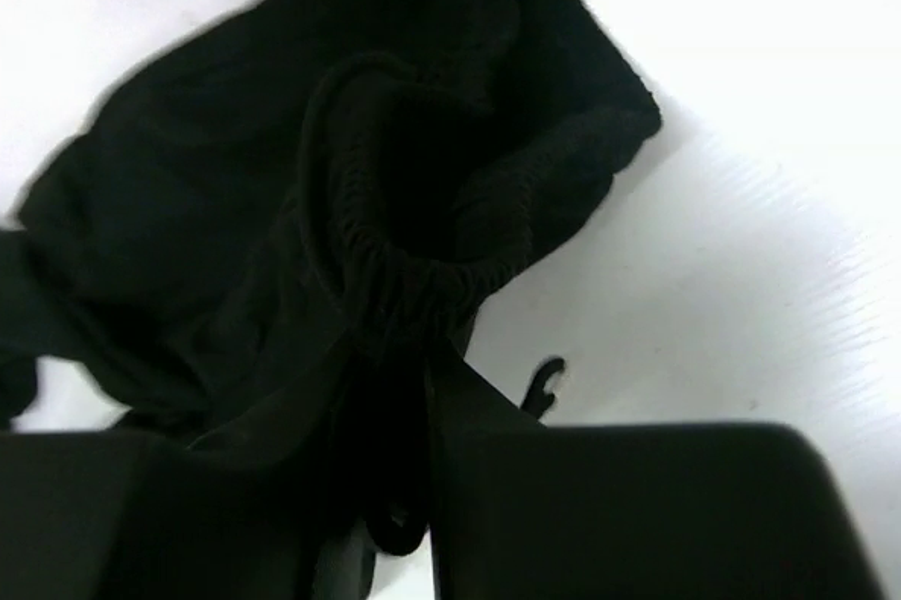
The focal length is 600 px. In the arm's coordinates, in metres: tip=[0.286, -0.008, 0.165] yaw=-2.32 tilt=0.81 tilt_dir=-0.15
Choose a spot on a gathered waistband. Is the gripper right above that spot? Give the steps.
Gathered waistband: pixel (385, 257)
Where the gripper would land: (548, 235)
Gap right in the picture ≈ 0.010 m, after correcting for the viewing angle (in raw pixels, the point is left of the landing spot)
Gap up in the picture ≈ 0.023 m, after correcting for the viewing angle (in raw pixels, the point is below the landing spot)
Picture right, in the arm's axes = (cos(yaw), sin(yaw)) = (cos(-2.32), sin(-2.32)) = (-0.681, -0.732)
Picture up, in the arm's axes = (-sin(yaw), cos(yaw)) = (0.732, -0.681)
Move = gap right × picture right + gap up × picture up = 0.010 × (-0.681, -0.732) + 0.023 × (0.732, -0.681) = (0.010, -0.023) m
New position = tip + move = (0.286, -0.008) + (0.010, -0.023) = (0.296, -0.031) m
Length of the move = √(0.010² + (-0.023)²) = 0.025 m
Lined up (within 0.02 m)? 0.025 ≥ 0.02, so no
